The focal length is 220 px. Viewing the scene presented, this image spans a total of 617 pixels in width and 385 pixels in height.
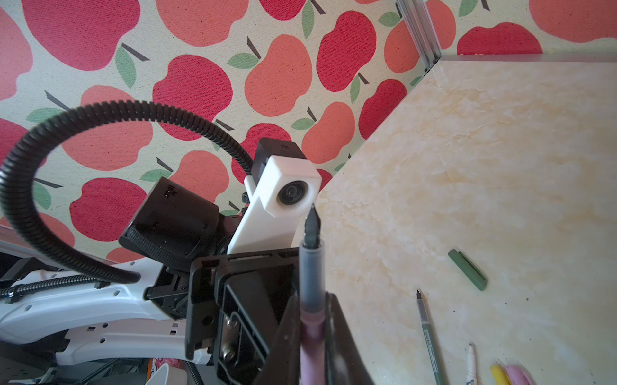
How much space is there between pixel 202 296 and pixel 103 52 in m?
0.51

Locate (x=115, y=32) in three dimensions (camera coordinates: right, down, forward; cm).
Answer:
(-36.5, -26.2, 39.8)

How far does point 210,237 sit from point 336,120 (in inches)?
20.28

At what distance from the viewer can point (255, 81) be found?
51.6 cm

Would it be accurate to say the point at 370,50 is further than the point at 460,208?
Yes

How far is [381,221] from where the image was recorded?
44.7cm

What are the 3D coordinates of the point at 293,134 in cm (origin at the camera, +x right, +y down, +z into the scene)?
(-5.1, -12.8, 60.5)

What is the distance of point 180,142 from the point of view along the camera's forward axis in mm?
517

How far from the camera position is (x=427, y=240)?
0.37 meters

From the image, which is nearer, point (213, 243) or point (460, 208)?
point (213, 243)

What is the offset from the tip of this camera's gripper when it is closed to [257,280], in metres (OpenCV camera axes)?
(-0.033, 0.007, 0.041)

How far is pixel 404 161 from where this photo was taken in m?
0.49

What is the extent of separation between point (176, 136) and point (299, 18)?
15.19 inches

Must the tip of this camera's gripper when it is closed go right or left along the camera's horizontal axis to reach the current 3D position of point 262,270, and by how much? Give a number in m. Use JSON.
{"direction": "left", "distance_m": 0.033}

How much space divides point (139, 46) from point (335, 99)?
0.45 metres

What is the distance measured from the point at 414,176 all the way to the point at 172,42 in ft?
1.83

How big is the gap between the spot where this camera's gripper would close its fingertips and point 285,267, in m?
0.06

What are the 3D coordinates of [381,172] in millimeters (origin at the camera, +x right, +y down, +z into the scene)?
(168, -25, 519)

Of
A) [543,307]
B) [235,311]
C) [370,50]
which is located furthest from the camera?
[370,50]

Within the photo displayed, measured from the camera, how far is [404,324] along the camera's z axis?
327 millimetres

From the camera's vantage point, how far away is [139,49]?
42.0cm

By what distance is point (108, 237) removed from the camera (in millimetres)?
553

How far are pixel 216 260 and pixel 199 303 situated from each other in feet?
0.09

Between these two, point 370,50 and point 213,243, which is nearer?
point 213,243

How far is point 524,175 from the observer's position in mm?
322

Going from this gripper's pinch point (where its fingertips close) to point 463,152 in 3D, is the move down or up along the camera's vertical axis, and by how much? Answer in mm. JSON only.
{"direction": "up", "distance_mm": 103}

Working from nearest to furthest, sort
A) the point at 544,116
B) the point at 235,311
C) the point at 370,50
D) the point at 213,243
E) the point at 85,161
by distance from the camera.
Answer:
the point at 235,311 < the point at 213,243 < the point at 544,116 < the point at 85,161 < the point at 370,50
